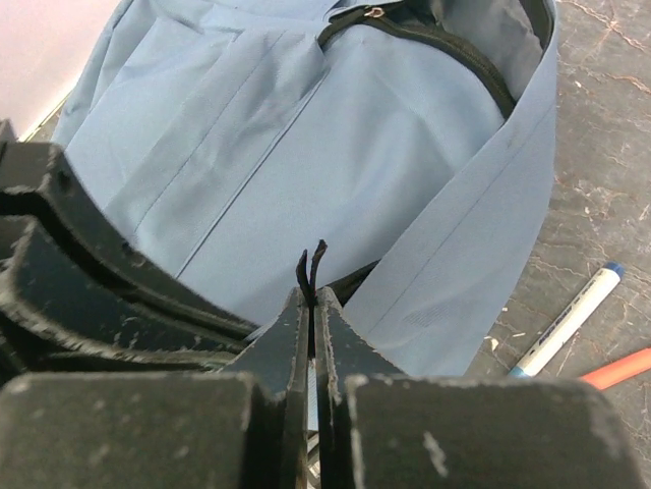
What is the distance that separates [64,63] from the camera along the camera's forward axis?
1.830 ft

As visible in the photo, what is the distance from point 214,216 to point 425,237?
16.0 centimetres

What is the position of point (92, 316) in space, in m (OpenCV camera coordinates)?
(-0.061, 0.019, 0.114)

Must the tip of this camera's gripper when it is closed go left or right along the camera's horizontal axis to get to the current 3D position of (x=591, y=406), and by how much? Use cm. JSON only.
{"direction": "right", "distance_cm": 2.4}

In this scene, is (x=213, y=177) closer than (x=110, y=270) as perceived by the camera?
No

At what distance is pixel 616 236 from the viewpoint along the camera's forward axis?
0.298 metres

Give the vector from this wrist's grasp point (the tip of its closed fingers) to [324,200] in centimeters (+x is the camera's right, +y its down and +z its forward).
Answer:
(0.4, -4.6, 13.3)

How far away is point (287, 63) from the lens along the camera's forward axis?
30.5cm

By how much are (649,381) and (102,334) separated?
1.021 feet

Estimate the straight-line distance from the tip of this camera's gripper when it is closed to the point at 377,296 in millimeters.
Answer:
40

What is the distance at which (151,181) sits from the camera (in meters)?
0.296

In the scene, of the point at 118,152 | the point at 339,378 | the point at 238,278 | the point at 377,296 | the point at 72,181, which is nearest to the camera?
the point at 339,378

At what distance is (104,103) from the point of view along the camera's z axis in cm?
33.2

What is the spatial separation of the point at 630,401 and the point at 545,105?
0.669 ft

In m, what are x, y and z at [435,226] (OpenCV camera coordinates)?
(0.045, -0.007, 0.179)

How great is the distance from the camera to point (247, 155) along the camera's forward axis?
0.299 metres

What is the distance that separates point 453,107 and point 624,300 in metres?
0.168

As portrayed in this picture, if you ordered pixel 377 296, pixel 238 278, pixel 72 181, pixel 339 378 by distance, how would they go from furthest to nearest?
pixel 238 278 → pixel 377 296 → pixel 72 181 → pixel 339 378

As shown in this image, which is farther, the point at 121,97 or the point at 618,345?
the point at 121,97

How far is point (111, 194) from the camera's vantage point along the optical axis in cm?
30.0

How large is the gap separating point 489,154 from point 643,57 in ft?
0.776

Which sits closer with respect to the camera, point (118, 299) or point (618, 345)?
point (118, 299)

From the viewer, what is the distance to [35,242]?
0.098 metres

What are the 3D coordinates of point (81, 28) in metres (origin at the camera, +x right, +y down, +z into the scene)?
(-0.305, -0.271, 0.541)

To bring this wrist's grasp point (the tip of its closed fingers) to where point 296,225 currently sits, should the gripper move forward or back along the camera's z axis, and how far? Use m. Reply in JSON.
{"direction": "forward", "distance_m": 0.132}

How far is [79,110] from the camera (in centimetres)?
34.3

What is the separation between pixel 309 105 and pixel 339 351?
0.790ft
